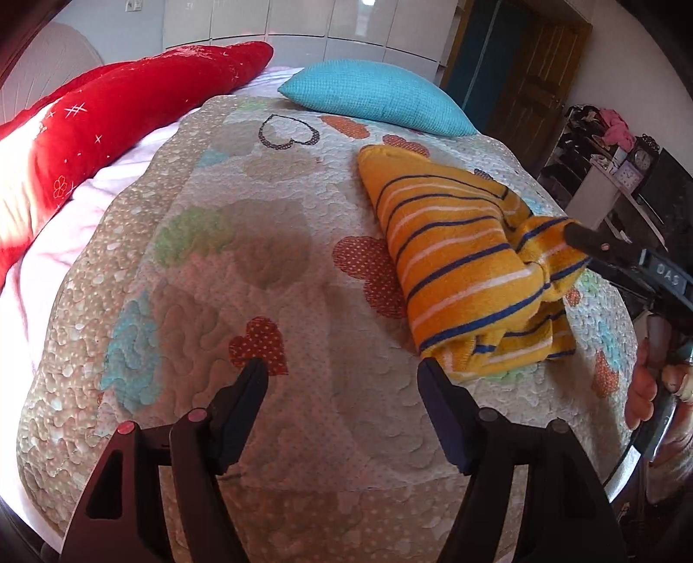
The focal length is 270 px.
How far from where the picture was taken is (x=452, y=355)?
15.6 centimetres

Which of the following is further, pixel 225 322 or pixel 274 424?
pixel 225 322

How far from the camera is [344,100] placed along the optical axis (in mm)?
428

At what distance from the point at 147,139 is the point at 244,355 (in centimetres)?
50.9

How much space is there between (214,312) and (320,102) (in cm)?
46.1

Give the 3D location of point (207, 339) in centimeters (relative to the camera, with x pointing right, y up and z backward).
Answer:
(-9.7, -3.5, -17.0)

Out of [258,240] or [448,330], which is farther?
[258,240]

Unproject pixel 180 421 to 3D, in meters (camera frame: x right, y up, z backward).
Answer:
(-0.053, -0.043, -0.067)

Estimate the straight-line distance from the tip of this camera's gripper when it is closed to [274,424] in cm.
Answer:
6.5

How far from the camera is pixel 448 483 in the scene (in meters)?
0.130

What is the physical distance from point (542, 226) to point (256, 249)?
24.9cm

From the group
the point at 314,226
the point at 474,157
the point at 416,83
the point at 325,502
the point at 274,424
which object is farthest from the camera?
the point at 474,157

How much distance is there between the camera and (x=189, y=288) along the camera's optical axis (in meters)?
0.192

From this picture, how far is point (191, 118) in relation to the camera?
0.386 meters

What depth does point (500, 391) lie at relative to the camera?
0.584 ft

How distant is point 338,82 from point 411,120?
0.574ft

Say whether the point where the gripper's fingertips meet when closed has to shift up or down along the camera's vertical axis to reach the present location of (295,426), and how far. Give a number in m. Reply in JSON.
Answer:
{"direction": "down", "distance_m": 0.049}

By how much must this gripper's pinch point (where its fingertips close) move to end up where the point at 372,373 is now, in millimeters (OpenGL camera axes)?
(20, -22, -46)

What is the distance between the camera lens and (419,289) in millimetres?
179

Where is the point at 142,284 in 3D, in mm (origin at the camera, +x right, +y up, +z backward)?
(-175, 5, -183)

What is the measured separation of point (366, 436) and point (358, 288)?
0.383 ft

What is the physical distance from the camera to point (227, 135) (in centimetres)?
35.5

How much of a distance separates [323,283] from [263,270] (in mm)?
52

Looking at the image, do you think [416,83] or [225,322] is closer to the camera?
[225,322]

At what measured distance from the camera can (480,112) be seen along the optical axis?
2308 mm

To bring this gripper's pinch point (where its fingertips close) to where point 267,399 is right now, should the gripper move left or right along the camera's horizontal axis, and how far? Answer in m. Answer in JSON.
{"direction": "left", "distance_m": 0.048}

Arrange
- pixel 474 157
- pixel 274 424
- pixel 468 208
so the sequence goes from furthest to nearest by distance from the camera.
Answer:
pixel 474 157, pixel 468 208, pixel 274 424
